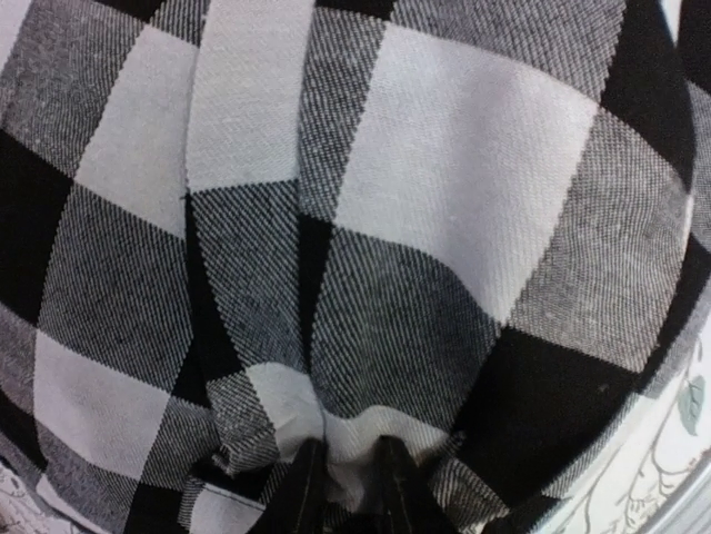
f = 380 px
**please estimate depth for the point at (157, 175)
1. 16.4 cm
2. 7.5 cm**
2.

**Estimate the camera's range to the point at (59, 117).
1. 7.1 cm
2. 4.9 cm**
1.

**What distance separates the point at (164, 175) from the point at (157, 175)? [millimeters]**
2 mm

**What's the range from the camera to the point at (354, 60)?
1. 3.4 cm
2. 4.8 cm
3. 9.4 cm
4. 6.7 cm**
4.

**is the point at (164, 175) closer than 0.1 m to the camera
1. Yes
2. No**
1.

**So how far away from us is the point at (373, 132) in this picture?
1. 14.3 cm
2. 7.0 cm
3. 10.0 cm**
2.

